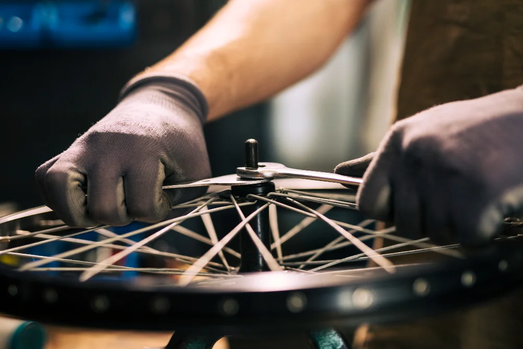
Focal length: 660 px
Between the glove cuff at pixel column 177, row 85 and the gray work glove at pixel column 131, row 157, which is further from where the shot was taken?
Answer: The glove cuff.
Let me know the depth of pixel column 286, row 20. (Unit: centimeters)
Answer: Around 80.4 cm.
